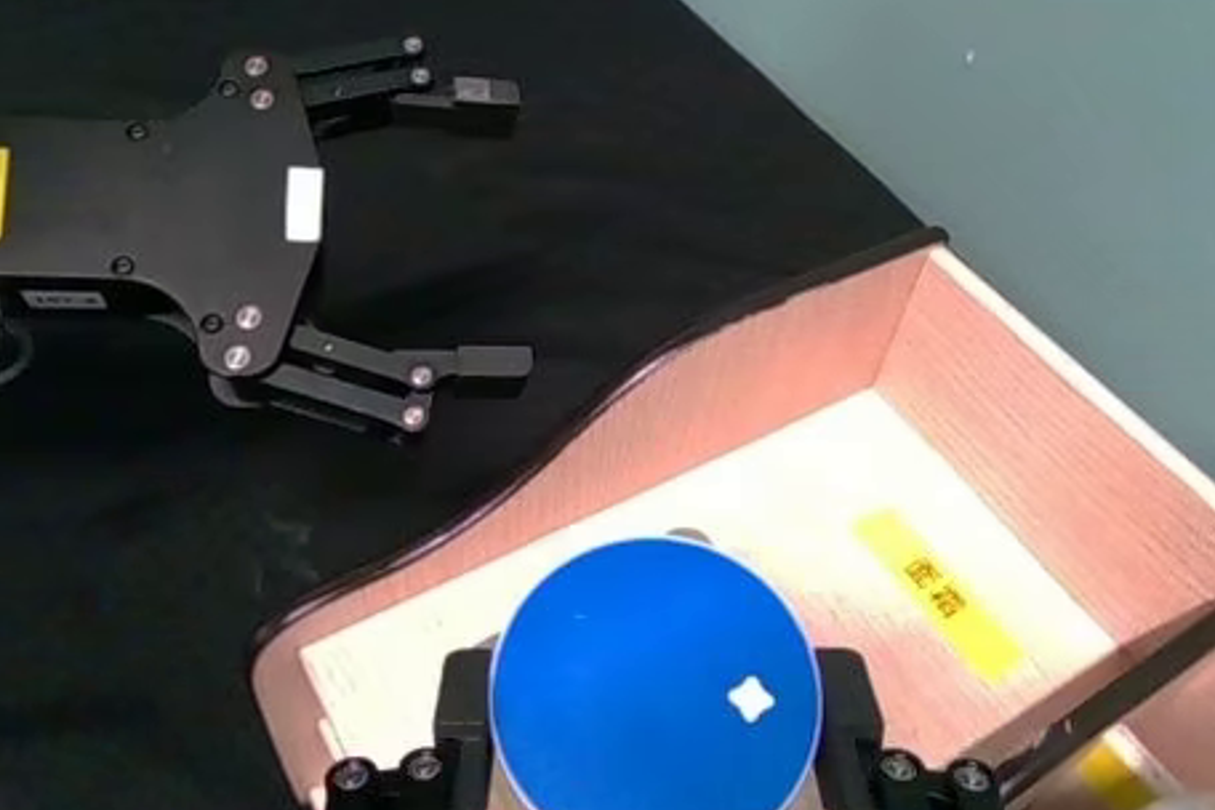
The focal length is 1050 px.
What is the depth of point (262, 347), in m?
0.242
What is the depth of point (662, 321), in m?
0.439
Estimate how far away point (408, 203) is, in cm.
47.3
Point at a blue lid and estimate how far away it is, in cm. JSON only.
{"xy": [646, 659], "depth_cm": 14.8}
